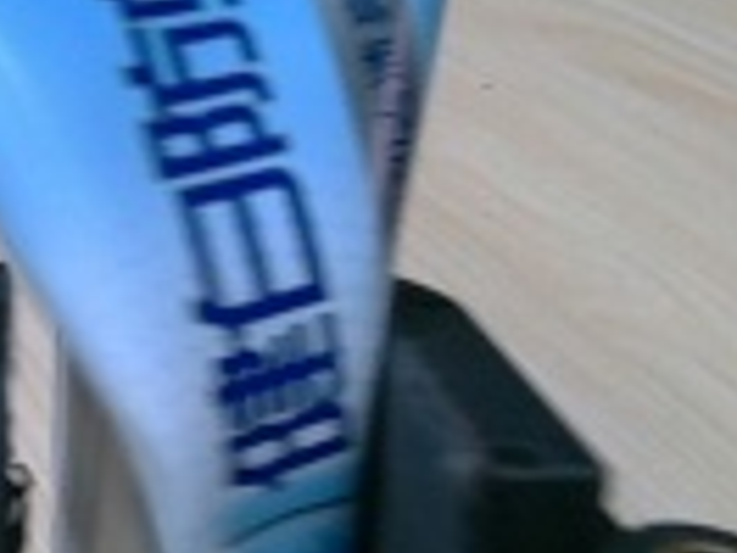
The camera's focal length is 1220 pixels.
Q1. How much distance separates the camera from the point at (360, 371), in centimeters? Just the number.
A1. 9

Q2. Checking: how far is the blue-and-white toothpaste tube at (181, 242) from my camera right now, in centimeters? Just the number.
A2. 8

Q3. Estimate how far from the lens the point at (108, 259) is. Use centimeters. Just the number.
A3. 8

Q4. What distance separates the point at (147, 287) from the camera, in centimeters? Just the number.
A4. 8

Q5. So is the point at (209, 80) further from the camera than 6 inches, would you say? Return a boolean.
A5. false

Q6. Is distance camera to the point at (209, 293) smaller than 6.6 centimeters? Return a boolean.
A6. false

